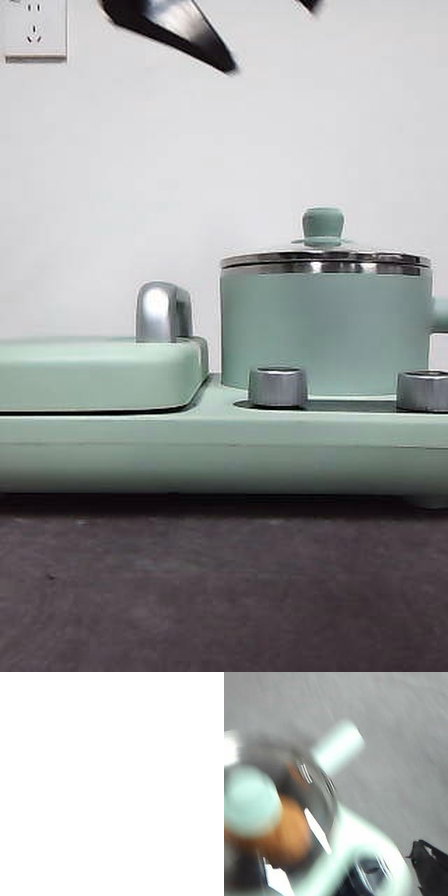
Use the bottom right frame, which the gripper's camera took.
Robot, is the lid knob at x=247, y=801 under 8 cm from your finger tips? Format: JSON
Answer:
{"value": false}
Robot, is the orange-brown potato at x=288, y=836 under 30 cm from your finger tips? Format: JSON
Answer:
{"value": true}
